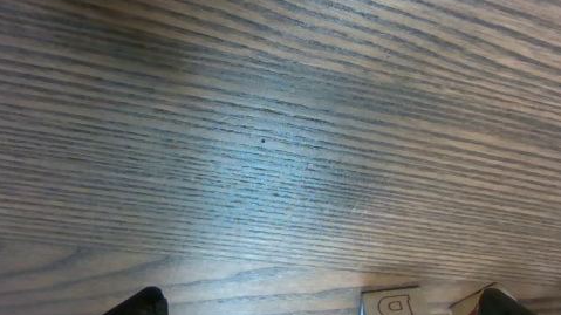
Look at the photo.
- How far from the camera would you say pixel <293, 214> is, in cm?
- 15.1 centimeters
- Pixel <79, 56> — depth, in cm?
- 11.4 centimeters
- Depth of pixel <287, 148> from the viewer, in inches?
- 5.3 inches
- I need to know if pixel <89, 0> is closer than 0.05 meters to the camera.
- No
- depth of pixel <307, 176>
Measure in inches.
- 5.5 inches
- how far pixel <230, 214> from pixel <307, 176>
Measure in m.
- 0.035 meters
